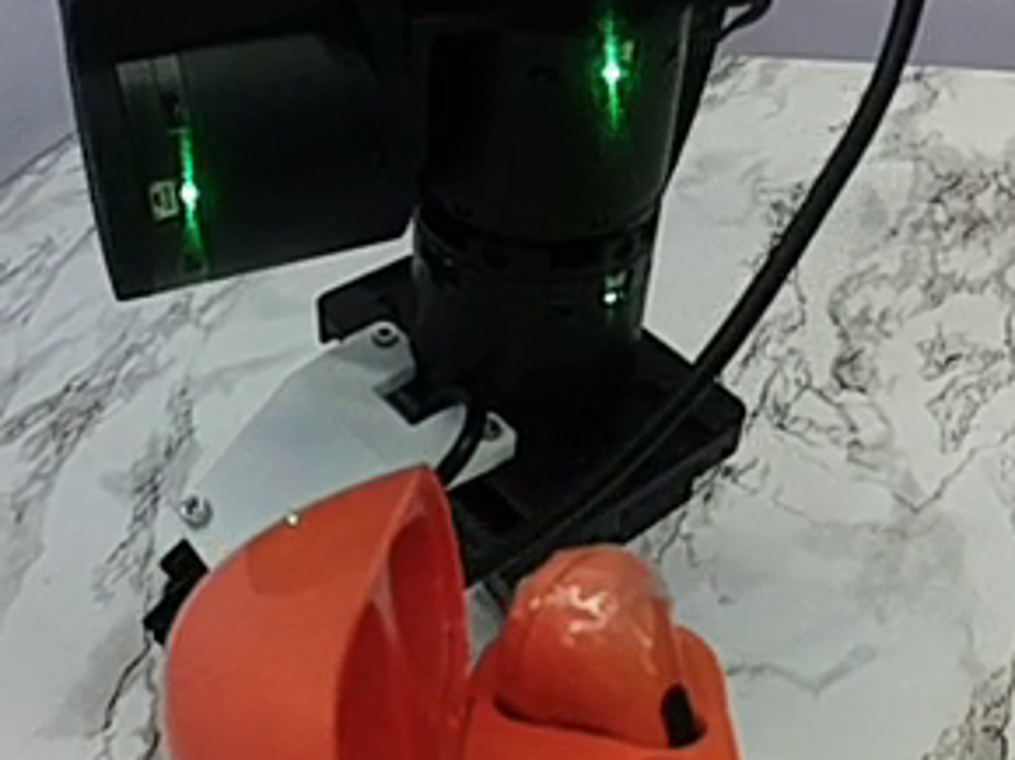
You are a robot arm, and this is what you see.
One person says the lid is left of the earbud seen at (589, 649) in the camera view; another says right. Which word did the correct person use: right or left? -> Left.
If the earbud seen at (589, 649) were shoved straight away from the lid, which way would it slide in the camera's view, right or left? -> Right.
